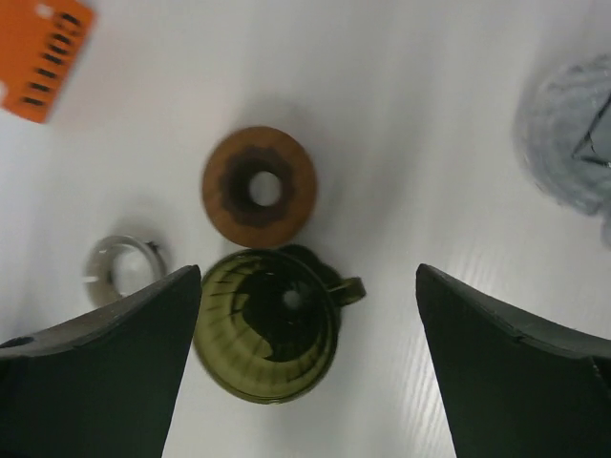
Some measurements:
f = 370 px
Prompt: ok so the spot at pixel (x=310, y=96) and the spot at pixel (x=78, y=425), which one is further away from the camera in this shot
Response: It would be the spot at pixel (x=310, y=96).

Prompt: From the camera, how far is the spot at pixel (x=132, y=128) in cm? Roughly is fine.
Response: Estimated at 36 cm.

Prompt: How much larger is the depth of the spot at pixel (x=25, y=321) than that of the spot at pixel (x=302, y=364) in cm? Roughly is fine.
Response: 14 cm behind.

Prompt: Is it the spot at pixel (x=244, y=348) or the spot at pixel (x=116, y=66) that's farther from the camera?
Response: The spot at pixel (x=116, y=66) is the more distant one.

